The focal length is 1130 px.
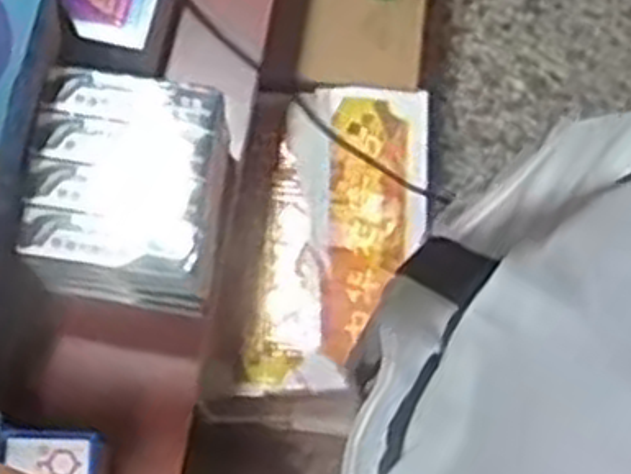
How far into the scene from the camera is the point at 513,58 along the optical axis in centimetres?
178.8

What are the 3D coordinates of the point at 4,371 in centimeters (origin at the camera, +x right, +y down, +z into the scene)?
(-24.4, 10.5, 86.8)

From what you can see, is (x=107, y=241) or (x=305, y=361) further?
(x=305, y=361)

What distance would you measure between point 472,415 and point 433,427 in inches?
1.99

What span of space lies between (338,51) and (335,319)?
0.911ft

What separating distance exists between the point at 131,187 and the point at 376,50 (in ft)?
1.460

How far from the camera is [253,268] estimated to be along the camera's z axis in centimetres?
108.6

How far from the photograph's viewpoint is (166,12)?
0.933 m

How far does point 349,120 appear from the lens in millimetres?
1152

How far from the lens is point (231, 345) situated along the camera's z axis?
1.072 meters

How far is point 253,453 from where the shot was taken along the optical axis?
60.57 inches

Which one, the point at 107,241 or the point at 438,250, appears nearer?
the point at 438,250

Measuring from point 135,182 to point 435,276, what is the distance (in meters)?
0.254

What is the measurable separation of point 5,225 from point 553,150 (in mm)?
377

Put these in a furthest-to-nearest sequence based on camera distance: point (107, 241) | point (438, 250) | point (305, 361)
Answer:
point (305, 361), point (107, 241), point (438, 250)

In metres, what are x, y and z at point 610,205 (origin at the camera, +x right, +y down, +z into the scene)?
(0.114, -0.012, 0.446)

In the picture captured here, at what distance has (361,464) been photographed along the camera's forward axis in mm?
677

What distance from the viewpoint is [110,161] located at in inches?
31.87

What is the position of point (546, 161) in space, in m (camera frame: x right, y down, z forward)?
(0.135, -0.044, 0.671)

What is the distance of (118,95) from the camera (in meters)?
0.815

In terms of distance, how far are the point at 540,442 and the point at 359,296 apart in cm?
67.9

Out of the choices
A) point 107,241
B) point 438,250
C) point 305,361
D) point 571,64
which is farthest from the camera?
point 571,64

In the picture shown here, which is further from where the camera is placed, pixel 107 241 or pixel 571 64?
pixel 571 64
